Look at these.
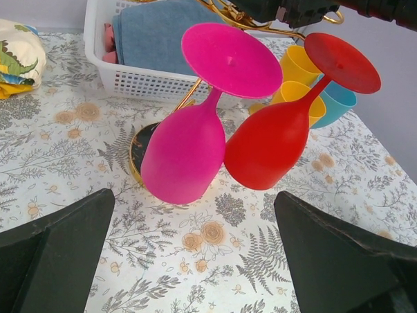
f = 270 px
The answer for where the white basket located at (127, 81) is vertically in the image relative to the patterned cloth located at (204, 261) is up.
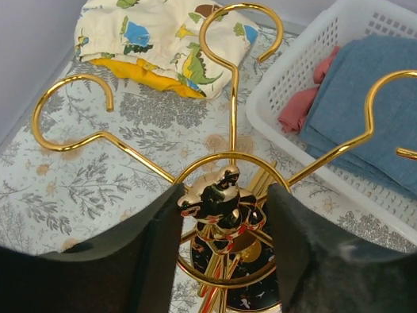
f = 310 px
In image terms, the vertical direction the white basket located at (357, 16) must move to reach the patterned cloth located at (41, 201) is down.
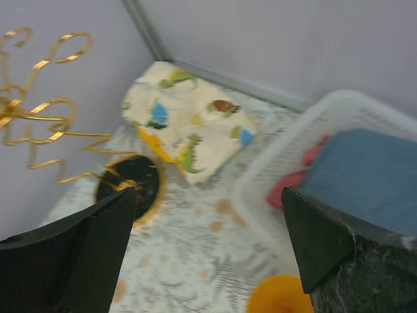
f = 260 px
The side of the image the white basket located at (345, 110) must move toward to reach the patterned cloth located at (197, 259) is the left.
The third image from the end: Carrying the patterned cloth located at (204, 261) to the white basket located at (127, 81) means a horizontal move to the left in the frame.
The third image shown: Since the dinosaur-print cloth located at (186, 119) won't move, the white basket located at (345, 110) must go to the left in the image to meet it.
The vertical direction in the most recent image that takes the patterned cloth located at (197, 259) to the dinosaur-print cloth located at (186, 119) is up.
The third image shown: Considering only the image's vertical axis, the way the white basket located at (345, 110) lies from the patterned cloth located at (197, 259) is up.
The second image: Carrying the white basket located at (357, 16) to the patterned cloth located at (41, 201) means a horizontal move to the left in the frame.
